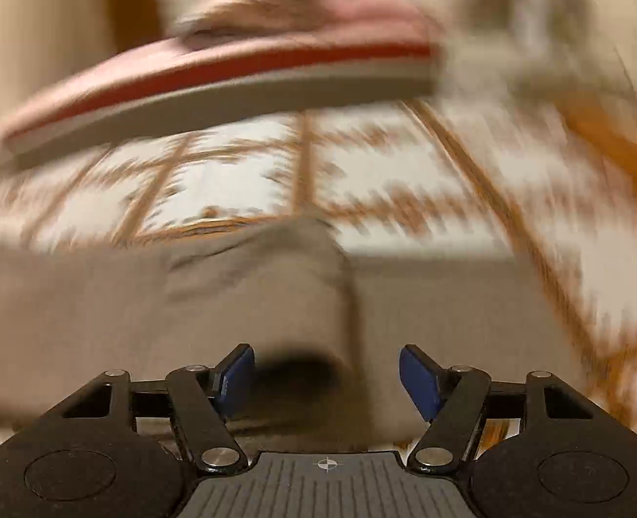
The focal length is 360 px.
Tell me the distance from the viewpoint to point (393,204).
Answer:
about 315 mm
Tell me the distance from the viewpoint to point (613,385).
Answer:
about 160 mm
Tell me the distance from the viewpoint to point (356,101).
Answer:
about 1063 mm
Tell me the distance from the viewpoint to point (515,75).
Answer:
about 582 mm
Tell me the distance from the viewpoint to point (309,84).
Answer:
about 1023 mm
